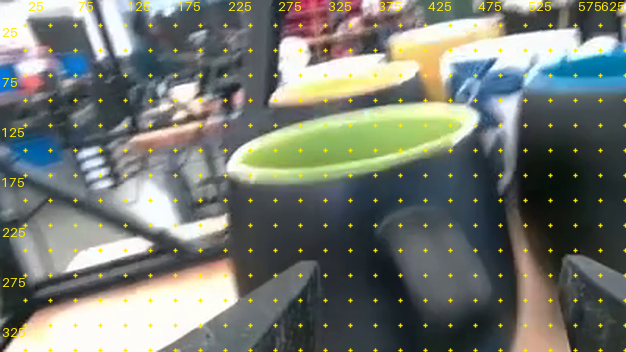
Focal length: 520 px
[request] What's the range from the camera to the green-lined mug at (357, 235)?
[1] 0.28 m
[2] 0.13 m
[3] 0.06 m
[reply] 2
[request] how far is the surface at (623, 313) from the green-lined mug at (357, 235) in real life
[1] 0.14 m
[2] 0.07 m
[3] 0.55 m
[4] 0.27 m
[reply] 2
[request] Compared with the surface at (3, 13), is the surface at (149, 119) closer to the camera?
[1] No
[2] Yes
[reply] 2
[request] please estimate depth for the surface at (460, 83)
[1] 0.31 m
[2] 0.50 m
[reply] 1
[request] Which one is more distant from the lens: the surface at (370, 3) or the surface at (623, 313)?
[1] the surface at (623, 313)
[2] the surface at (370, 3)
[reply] 2
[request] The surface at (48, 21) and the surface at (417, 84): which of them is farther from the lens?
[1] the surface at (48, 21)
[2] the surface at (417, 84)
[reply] 1
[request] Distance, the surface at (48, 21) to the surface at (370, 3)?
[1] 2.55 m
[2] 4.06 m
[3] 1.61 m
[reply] 1
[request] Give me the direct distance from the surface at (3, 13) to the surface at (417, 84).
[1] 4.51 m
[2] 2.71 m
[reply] 1
